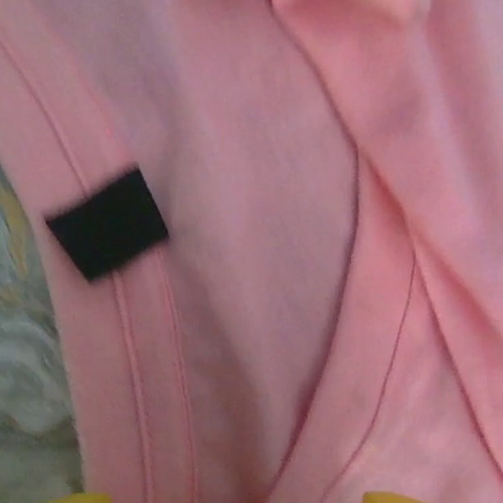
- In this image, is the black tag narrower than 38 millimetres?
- yes
